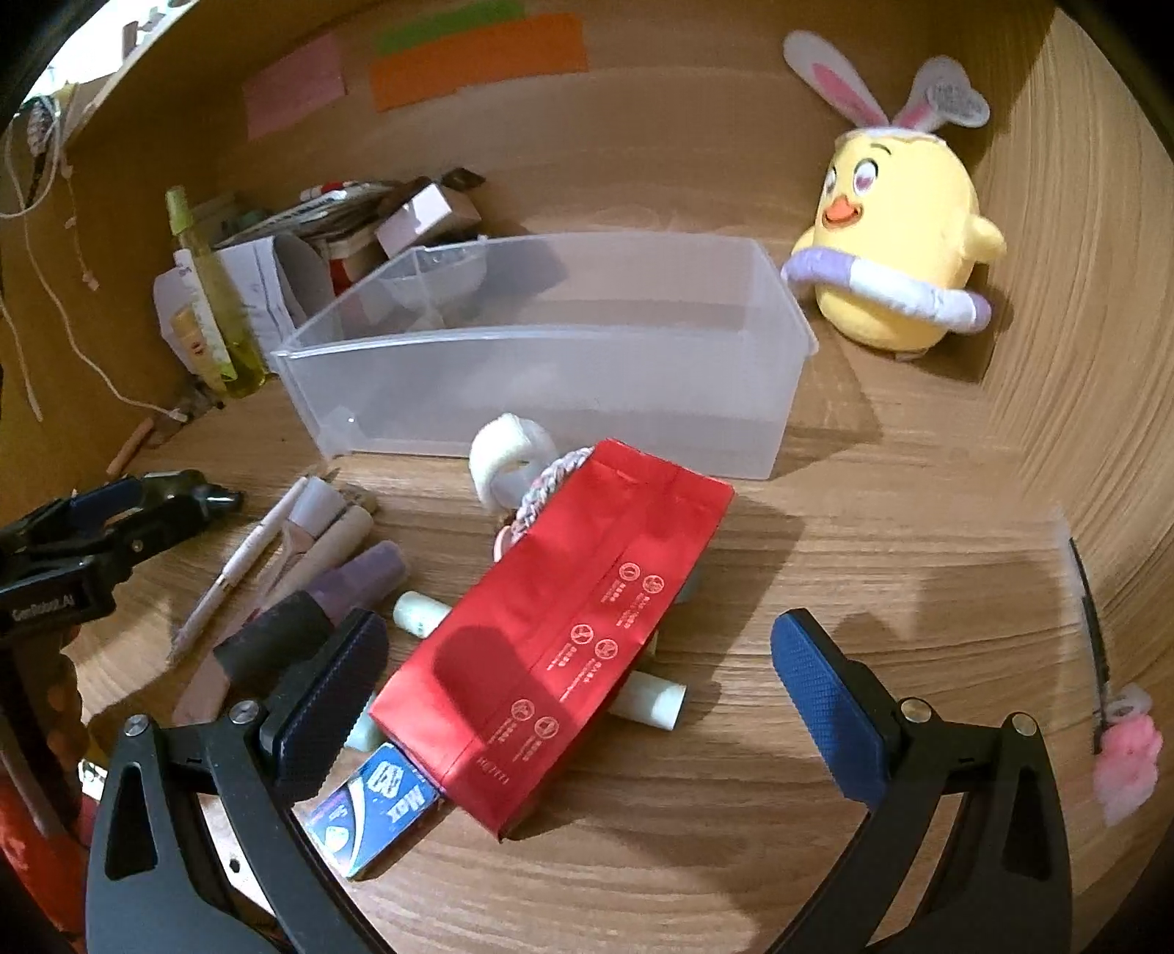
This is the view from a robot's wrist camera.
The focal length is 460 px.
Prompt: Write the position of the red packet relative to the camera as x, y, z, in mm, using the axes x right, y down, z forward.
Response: (-25, 60, 113)

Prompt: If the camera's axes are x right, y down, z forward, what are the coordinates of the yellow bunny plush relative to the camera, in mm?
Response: (198, -153, 202)

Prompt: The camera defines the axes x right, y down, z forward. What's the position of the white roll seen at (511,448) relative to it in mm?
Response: (-26, -16, 178)

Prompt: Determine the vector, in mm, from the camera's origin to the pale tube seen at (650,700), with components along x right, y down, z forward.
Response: (22, 64, 126)

